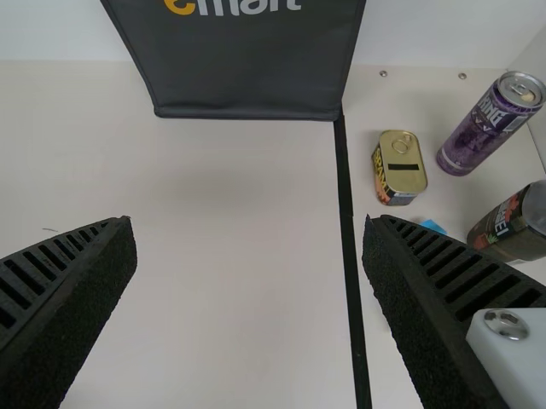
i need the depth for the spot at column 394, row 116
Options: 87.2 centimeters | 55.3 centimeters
55.3 centimeters

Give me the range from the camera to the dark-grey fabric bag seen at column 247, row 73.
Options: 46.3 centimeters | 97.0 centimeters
46.3 centimeters

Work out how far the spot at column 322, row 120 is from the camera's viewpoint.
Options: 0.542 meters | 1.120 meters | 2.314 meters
0.542 meters

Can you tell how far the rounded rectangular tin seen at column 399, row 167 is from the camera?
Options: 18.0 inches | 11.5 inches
18.0 inches

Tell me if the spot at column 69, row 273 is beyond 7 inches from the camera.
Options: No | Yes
No

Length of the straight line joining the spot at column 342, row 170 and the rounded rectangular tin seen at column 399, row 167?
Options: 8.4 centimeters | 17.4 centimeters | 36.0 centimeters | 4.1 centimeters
8.4 centimeters

